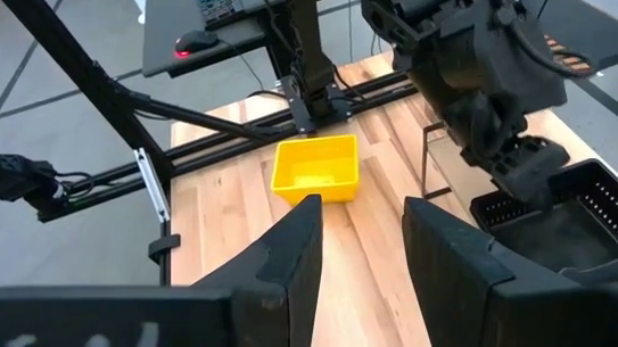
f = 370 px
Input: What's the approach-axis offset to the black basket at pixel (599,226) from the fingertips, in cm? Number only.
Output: 27.2
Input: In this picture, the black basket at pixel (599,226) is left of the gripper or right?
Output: right
